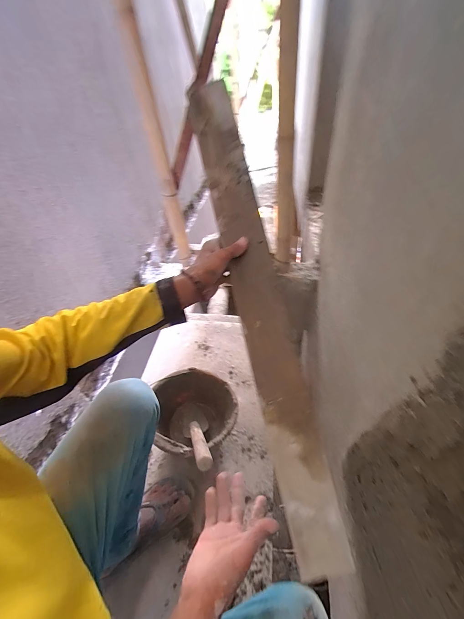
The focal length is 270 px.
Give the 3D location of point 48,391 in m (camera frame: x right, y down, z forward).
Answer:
(-0.251, 0.113, 0.364)

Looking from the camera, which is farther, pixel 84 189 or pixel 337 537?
pixel 84 189

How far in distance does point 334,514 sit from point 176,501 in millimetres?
472

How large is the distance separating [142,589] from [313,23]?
258.8 centimetres

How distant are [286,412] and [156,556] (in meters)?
0.547

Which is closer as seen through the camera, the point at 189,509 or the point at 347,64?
the point at 189,509

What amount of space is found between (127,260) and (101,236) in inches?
9.62

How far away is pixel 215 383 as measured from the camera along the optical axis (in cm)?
78.6

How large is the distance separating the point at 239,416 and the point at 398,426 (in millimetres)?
499

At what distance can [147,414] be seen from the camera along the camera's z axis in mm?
442

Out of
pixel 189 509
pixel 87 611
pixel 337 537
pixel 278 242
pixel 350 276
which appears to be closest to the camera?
pixel 87 611

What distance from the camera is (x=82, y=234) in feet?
3.527

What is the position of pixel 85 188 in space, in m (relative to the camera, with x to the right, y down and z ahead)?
(-0.583, -0.483, 1.057)

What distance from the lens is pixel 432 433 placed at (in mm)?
365

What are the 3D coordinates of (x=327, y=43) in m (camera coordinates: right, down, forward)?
(0.550, -1.524, 1.522)

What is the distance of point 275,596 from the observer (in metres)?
0.417

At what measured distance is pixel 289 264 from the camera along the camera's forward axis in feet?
4.736

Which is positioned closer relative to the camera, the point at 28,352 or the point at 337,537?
the point at 28,352

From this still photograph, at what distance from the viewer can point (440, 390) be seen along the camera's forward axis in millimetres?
360

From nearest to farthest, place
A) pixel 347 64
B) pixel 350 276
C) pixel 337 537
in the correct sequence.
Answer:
pixel 337 537, pixel 350 276, pixel 347 64

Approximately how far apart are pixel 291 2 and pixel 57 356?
1.198 metres

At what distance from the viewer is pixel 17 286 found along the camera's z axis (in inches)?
31.48

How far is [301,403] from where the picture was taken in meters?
0.398
